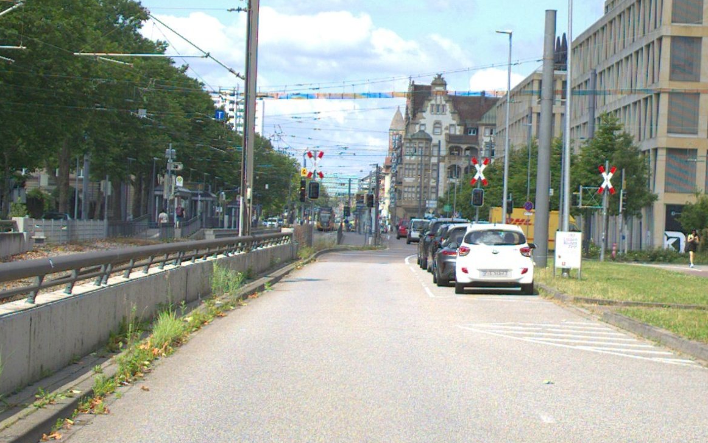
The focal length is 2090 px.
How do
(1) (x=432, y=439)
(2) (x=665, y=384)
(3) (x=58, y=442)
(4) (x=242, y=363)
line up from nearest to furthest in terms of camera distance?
(3) (x=58, y=442) < (1) (x=432, y=439) < (2) (x=665, y=384) < (4) (x=242, y=363)

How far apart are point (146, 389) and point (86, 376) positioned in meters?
0.59

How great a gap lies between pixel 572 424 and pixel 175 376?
528 cm

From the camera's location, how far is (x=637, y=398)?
19.2 m

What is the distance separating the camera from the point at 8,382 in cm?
1501

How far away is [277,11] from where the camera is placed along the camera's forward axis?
49842 mm

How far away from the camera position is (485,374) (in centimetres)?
2177

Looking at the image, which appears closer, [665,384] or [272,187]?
[665,384]

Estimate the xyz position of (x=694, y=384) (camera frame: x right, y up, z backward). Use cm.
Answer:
(343, -163, -2100)

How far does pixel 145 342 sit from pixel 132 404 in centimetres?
610

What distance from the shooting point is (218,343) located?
1014 inches

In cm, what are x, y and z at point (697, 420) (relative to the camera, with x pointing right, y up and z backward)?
(283, -163, -1715)

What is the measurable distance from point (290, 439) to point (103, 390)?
9.93 feet

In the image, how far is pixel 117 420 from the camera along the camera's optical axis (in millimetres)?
15957

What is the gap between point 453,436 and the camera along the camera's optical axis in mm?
15505

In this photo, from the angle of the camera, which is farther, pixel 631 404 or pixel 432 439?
pixel 631 404

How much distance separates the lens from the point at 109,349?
2103 centimetres

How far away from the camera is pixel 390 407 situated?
17661 mm

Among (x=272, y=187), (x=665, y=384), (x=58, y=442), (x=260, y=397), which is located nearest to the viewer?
(x=58, y=442)

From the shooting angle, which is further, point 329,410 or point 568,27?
point 568,27

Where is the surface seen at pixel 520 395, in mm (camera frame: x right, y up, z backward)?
(1537, -1594, -19277)

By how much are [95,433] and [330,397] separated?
12.4 feet

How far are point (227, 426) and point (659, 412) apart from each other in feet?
13.1
